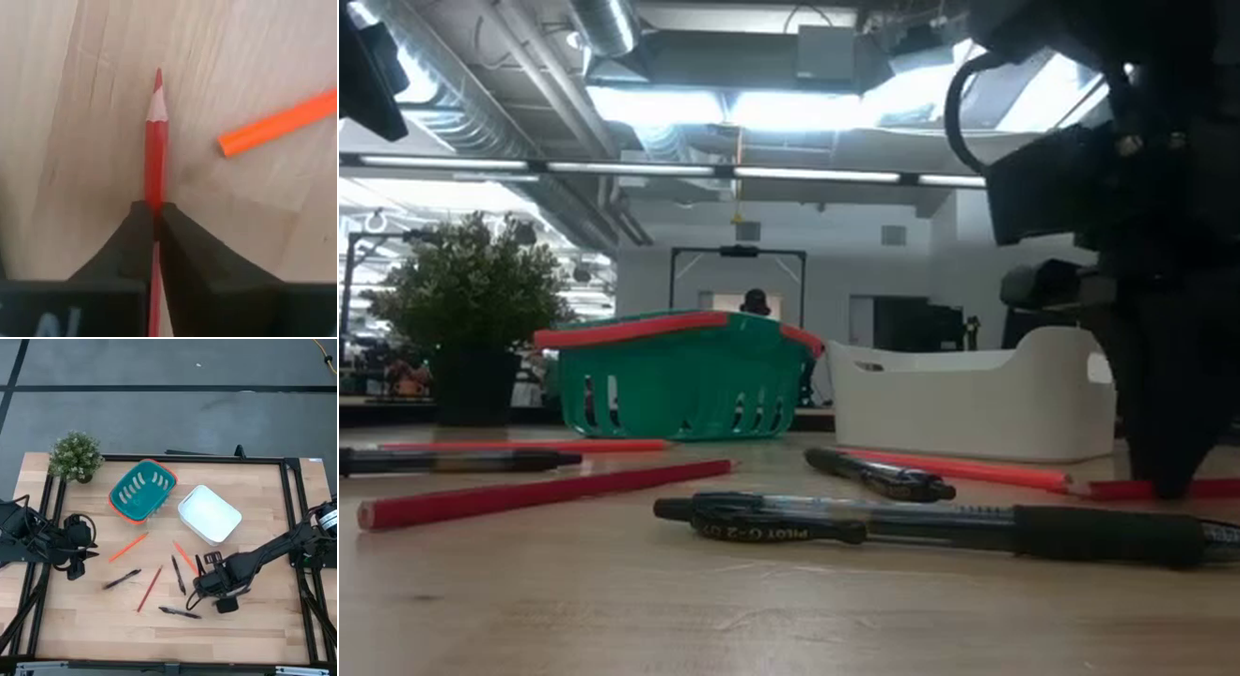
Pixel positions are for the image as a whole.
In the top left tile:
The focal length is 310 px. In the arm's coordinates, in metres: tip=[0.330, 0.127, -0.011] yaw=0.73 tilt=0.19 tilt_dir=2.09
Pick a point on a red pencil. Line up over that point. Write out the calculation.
Red pencil: at (155, 145)
Going straight down, the gripper lands at: (153, 226)
Gap right in the picture ≈ 0.000 m
Gap up in the picture ≈ 0.028 m
Picture right, in the arm's axes = (cos(yaw), sin(yaw)) = (cos(0.73), sin(0.73)) = (0.745, 0.667)
Picture up, in the arm's axes = (-sin(yaw), cos(yaw)) = (-0.667, 0.745)
Move = gap right × picture right + gap up × picture up = 0.000 × (0.745, 0.667) + 0.028 × (-0.667, 0.745) = (-0.019, 0.021) m
Target = tip + move = (0.330, 0.127) + (-0.019, 0.021) = (0.311, 0.148) m
Distance to move = √((-0.019)² + 0.021²) = 0.028 m
Already lined up (within 0.02 m)? 0.028 ≥ 0.02, so no
